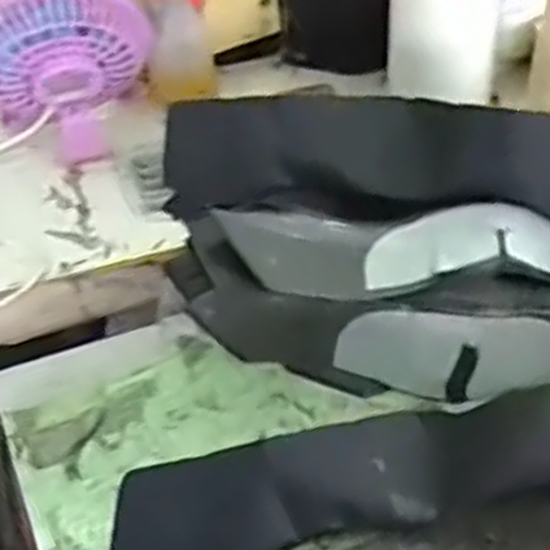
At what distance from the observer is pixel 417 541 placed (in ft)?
1.465

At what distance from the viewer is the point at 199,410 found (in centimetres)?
55.1

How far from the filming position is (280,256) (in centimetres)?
52.9

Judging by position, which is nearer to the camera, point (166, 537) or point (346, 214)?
point (166, 537)

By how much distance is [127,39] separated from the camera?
0.651m

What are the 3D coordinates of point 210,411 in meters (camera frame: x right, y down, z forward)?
(-0.039, 0.086, 0.551)

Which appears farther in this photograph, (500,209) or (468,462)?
(500,209)

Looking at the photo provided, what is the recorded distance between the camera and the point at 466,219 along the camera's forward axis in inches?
21.33

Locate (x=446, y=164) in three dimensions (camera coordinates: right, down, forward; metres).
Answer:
(0.105, -0.067, 0.537)

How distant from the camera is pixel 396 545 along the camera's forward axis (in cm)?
44.5

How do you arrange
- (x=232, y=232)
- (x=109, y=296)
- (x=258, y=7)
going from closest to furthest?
(x=232, y=232)
(x=109, y=296)
(x=258, y=7)

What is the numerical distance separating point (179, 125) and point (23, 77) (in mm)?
114

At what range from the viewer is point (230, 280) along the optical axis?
53.6 cm

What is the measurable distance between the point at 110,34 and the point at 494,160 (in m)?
0.283

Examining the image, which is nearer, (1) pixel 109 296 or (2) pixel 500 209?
(2) pixel 500 209

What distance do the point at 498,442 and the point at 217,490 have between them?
149 millimetres

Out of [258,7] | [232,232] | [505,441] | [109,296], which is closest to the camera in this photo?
[505,441]

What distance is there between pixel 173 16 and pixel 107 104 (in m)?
0.086

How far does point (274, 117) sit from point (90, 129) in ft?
0.570

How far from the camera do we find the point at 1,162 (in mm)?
694

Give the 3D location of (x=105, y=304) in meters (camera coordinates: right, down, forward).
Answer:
(-0.115, 0.021, 0.624)

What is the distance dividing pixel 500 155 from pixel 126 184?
0.279 m

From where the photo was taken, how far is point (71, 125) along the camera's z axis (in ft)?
2.328
